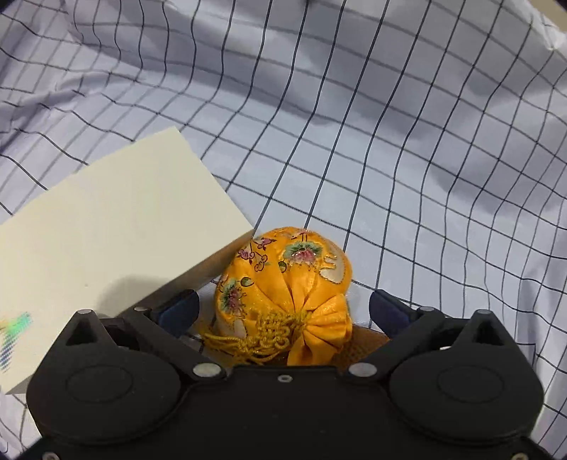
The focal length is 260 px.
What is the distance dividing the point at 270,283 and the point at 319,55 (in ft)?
0.705

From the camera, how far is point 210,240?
0.128 m

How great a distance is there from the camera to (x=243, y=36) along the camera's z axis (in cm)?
19.3

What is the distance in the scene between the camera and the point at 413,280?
0.207 meters

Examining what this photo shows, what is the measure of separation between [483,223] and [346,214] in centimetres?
17.7

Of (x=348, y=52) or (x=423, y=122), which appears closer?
(x=348, y=52)

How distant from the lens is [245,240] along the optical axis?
0.141m

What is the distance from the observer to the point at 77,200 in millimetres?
112

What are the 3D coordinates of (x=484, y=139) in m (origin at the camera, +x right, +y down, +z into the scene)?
(0.206, -0.095, 0.205)

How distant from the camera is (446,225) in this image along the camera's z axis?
0.790ft

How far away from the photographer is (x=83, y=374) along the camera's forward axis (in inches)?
1.78

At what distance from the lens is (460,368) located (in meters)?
0.051

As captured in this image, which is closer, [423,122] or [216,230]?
[216,230]

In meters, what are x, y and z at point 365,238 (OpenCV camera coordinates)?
(0.066, 0.007, 0.214)

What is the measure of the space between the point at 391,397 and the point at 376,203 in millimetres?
205

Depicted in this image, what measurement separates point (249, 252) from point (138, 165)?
0.084 metres

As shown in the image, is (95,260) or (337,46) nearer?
(95,260)
